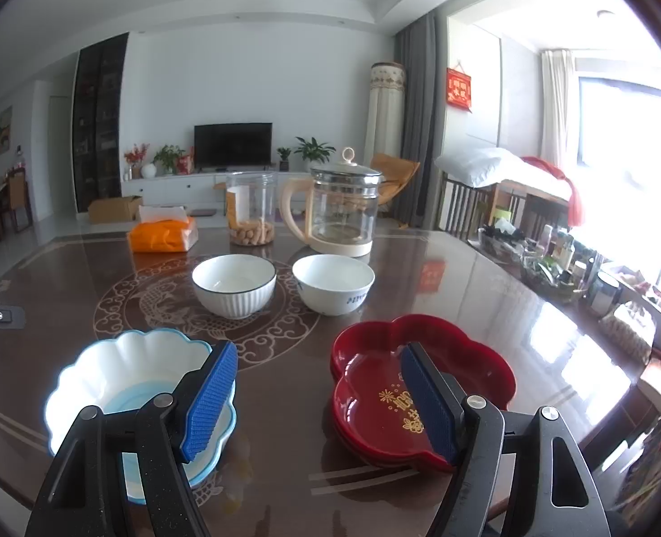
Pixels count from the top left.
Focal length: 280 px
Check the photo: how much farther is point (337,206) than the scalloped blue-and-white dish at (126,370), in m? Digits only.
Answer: 0.338
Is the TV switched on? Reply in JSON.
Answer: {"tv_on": false}
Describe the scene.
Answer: Two black grippers with blue pads reach over a shiny brown dining table holding bowls, a scalloped dish, a red flower-shaped dish, a glass pitcher and a jar. Behind it is a living room with a TV on a white cabinet, plants and a tall pale column. Bright light comes in from a window on the right.
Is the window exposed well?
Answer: No, it's overexposed, with the view outside washed out to white.
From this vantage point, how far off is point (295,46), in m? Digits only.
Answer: 2.310
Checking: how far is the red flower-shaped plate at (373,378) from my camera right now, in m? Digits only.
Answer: 0.249
